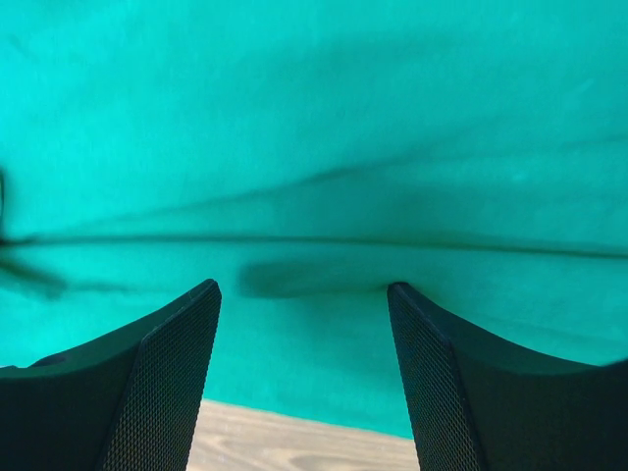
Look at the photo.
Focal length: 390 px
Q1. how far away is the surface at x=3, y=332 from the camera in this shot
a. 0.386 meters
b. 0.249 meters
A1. b

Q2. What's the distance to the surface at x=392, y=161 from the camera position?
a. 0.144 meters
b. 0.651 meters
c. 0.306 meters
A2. a

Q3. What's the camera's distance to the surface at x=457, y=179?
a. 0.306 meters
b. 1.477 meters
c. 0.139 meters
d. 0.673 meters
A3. c

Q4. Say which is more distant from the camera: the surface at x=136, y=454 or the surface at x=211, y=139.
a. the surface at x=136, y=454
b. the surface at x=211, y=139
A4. b

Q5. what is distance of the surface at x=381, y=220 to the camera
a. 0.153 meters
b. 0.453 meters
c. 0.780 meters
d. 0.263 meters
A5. a

